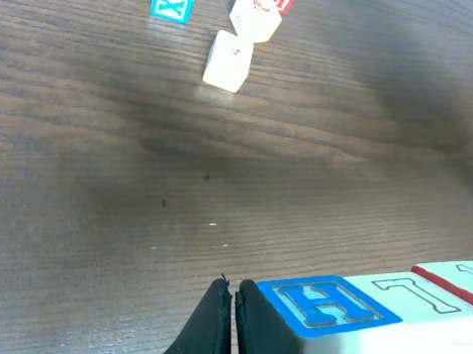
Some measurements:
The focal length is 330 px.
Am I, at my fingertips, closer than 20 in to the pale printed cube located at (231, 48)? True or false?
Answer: true
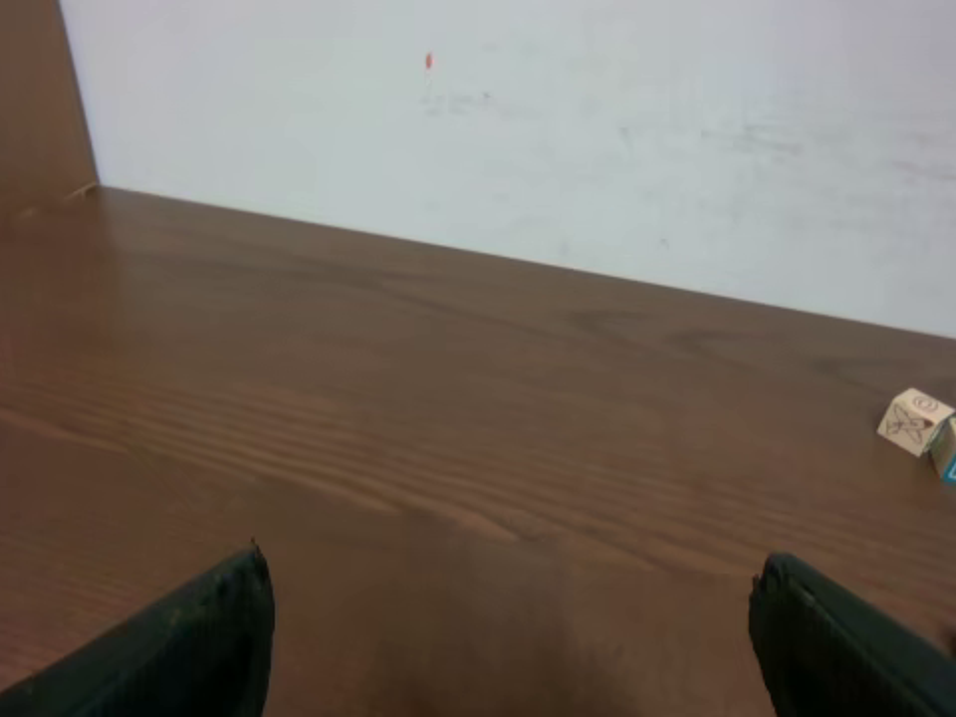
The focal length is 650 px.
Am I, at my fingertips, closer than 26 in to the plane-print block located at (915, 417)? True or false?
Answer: true
